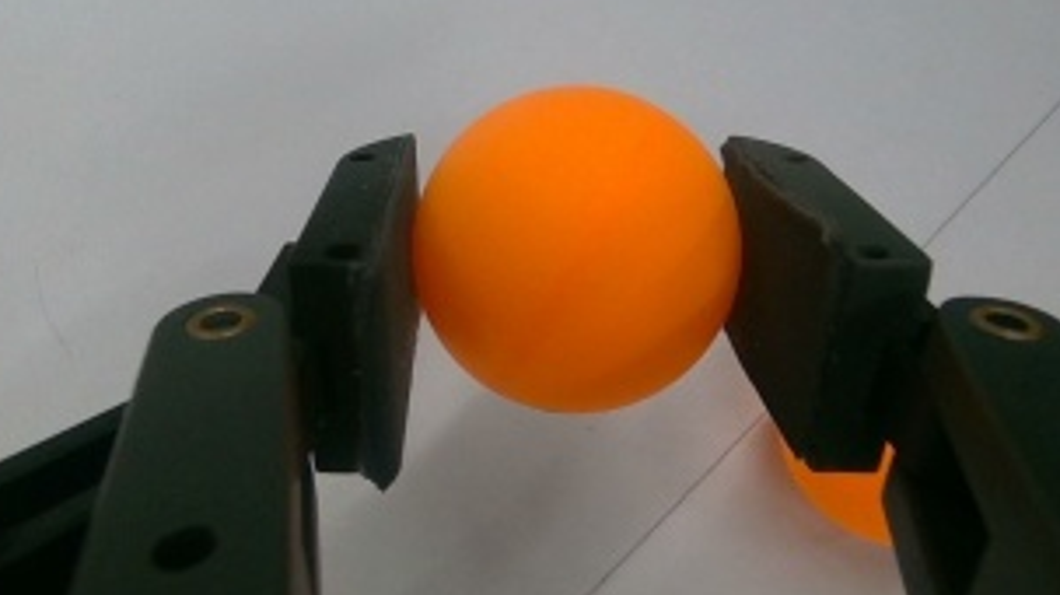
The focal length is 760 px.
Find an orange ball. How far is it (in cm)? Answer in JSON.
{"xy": [578, 246], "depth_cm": 8.3}
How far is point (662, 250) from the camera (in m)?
0.085
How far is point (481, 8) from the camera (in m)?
0.195
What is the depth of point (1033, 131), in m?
0.197
